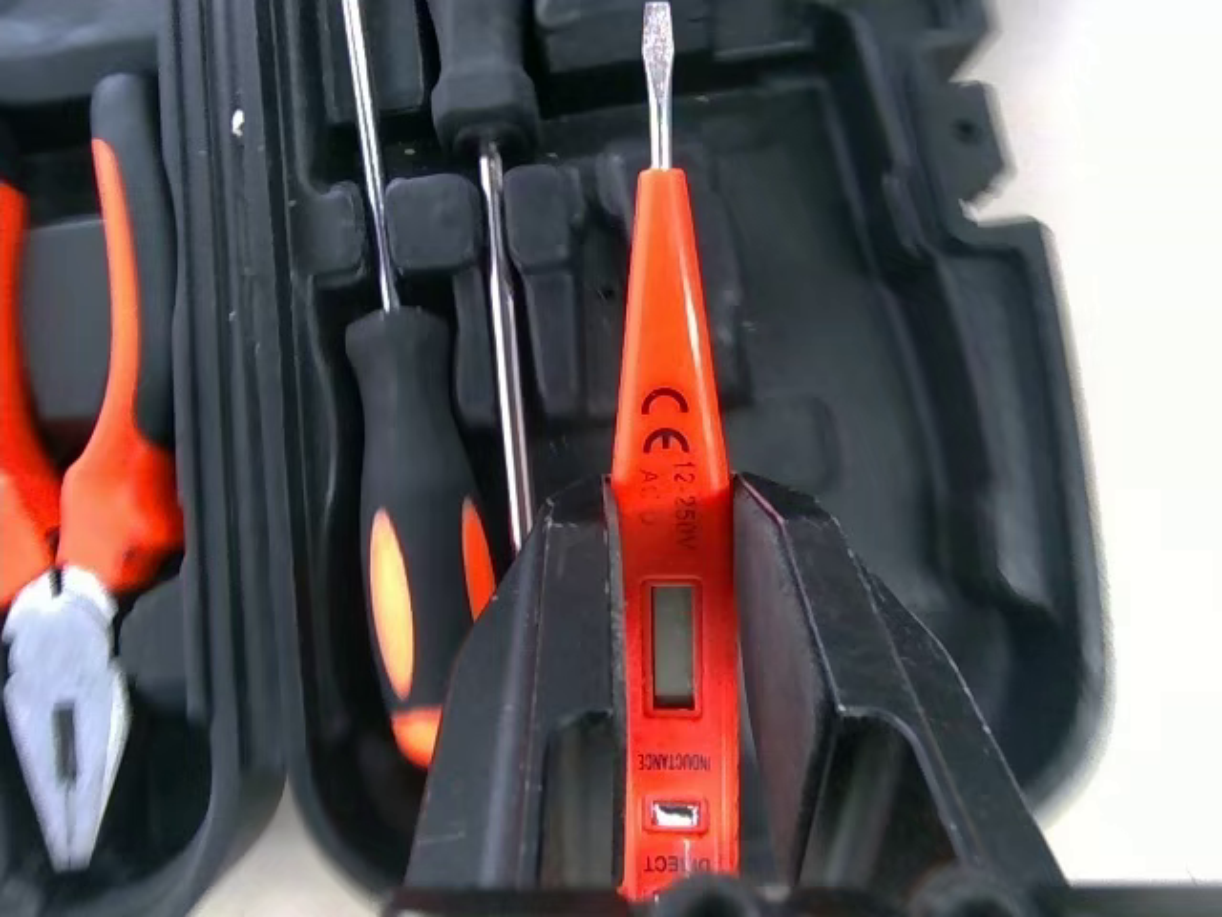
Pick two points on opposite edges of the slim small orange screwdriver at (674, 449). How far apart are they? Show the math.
Real size ≈ 1.4 cm
Endpoints: (614, 451), (721, 448)
Apparent size = √((721 - 614)² + (451 - 448)²) = 107 px
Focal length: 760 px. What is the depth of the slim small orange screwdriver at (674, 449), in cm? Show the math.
Distance = focal length × real size / apparent size = 760 × 1.4 / 107 = 9.9 cm
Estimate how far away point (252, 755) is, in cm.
12.6
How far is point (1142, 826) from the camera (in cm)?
14.1
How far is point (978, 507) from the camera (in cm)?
13.5
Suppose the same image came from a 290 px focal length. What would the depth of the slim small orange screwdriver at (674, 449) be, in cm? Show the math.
Distance = focal length × real size / apparent size = 290 × 1.4 / 107 = 3.8 cm
